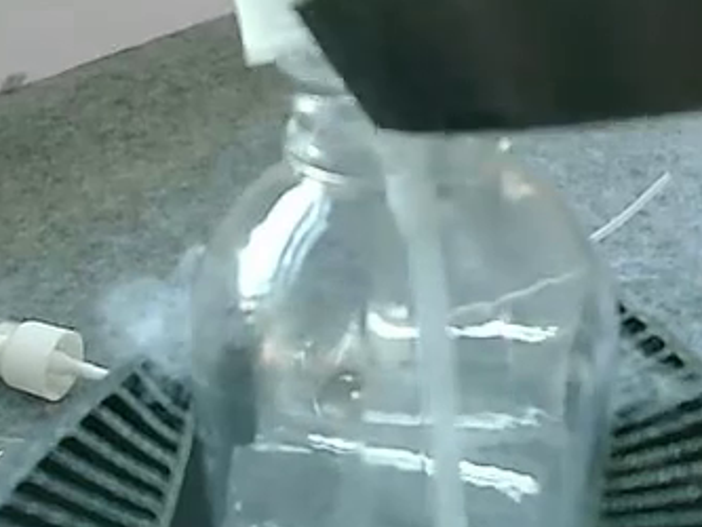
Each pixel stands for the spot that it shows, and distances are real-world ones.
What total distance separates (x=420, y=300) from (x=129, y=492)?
36 mm

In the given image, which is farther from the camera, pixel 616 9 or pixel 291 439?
pixel 291 439

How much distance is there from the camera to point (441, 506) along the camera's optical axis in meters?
0.104

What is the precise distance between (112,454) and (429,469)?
3.3cm

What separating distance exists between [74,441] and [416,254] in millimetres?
42

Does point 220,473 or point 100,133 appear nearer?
point 220,473

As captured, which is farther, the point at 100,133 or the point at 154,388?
the point at 100,133

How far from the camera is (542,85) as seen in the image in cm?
6.1

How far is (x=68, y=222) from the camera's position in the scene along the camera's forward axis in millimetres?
386

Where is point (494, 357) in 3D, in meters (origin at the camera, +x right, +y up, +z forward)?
(0.014, -0.009, 0.097)

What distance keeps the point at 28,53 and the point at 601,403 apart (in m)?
0.450

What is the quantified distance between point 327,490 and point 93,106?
399 mm

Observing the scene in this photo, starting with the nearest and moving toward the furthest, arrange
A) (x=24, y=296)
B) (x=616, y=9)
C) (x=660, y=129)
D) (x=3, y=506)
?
(x=616, y=9), (x=3, y=506), (x=24, y=296), (x=660, y=129)

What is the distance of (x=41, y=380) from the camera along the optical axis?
0.971 ft

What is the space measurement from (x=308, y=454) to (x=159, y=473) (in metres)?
0.016

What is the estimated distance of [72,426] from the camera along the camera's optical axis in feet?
0.338

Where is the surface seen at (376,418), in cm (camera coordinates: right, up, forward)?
(0.3, -1.6, 10.2)

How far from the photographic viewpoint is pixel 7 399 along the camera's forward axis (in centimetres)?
30.7

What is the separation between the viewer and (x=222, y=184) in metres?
0.406

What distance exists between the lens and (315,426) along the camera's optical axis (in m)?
0.103

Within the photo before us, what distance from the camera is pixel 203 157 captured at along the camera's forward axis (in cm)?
42.6

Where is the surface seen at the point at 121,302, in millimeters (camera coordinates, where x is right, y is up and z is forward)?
(-83, -14, 345)

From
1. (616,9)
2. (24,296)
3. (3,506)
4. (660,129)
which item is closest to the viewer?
(616,9)
